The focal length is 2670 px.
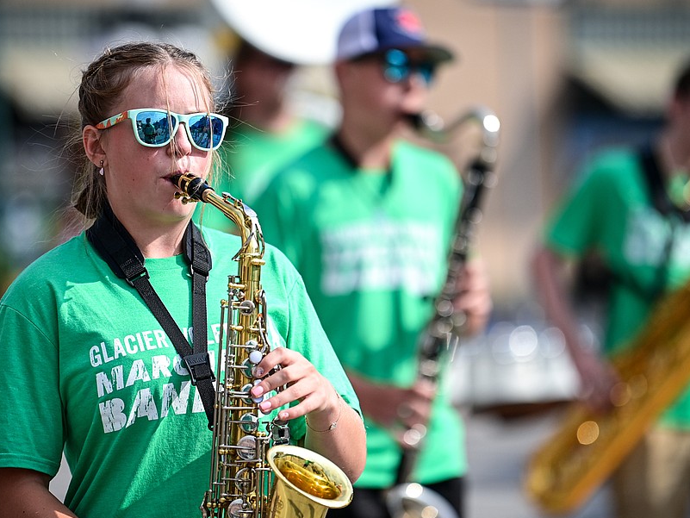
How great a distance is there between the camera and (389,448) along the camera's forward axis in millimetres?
8415

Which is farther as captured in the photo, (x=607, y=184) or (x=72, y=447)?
(x=607, y=184)

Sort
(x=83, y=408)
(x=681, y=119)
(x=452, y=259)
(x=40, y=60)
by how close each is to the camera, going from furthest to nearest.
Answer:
(x=40, y=60) > (x=681, y=119) > (x=452, y=259) > (x=83, y=408)

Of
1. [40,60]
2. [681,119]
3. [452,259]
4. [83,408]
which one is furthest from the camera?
[40,60]

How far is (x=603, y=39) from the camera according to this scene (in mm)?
49620

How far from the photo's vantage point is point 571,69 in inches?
1917

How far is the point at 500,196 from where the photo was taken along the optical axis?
47.9 metres

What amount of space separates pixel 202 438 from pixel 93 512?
250 mm

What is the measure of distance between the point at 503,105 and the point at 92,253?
140 ft

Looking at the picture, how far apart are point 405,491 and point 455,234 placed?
3.03ft

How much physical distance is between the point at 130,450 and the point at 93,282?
336mm

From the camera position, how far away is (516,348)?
11.8m

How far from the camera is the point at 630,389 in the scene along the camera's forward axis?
431 inches

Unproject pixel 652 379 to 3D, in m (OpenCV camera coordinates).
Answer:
(1.23, 0.48, 10.76)

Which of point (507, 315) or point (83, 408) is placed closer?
point (83, 408)

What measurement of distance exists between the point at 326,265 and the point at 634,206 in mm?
2751

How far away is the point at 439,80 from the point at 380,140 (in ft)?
122

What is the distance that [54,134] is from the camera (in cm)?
594

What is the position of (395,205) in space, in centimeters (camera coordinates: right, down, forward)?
(17, -18, 877)

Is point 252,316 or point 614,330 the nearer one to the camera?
point 252,316

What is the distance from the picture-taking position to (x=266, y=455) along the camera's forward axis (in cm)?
493

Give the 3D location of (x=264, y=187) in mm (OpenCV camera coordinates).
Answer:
(-265, -236, 8834)

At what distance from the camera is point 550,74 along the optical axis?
48.9 meters
